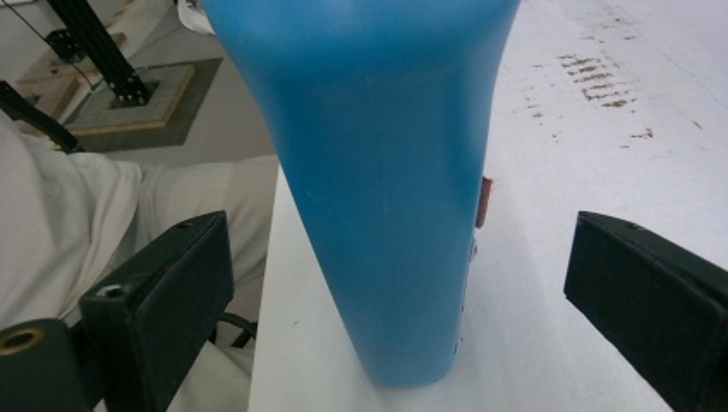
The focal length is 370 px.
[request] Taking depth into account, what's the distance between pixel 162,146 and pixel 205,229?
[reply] 144.7 cm
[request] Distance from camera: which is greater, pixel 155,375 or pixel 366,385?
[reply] Pixel 366,385
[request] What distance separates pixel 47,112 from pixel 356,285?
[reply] 198.4 cm
